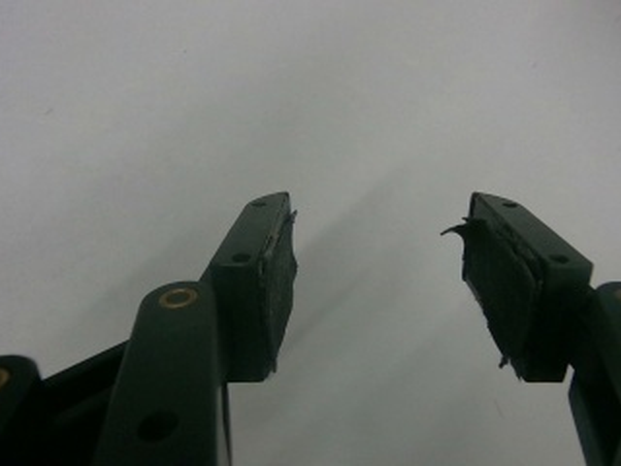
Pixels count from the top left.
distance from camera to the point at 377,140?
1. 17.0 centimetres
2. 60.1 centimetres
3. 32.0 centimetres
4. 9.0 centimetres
1
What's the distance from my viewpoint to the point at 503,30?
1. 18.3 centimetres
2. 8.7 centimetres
1
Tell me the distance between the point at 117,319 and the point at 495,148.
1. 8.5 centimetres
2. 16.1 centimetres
2
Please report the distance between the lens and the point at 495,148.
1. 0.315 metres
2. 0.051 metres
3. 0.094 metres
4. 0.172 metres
4
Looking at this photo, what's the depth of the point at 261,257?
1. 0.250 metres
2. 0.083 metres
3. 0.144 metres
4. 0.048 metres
2
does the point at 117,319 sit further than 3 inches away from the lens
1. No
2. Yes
2
